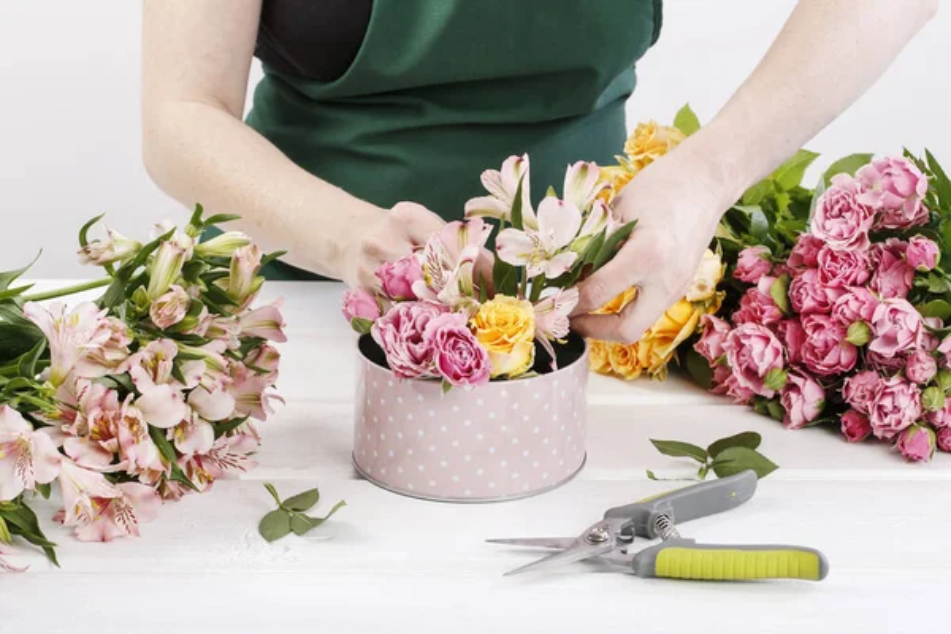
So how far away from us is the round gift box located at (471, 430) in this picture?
Close to 111.8 centimeters.
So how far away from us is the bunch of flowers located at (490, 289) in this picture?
Close to 116.1 centimeters.
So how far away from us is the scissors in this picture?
Close to 105.5 centimeters.
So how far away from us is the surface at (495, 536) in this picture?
Close to 109.9 centimeters.
